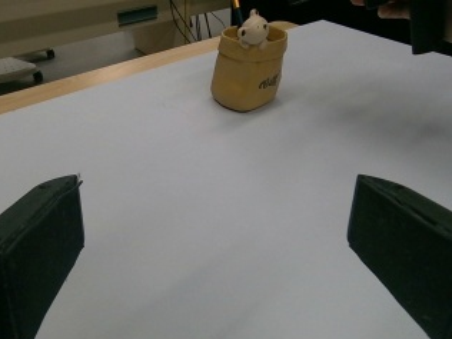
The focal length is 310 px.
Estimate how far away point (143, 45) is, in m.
2.040
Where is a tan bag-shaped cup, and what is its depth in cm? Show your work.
Pixel: (246, 75)
Opposite edges: (216, 60), (280, 73)
Span in pixels = √((280 − 216)² + (73 − 60)²) = 65 px
True span ≈ 7.4 cm
Distance from the camera = focal length × true span / span in pixels = 310 × 7.4 / 65 = 35.3 cm
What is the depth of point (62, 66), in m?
1.939
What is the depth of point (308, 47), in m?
0.517
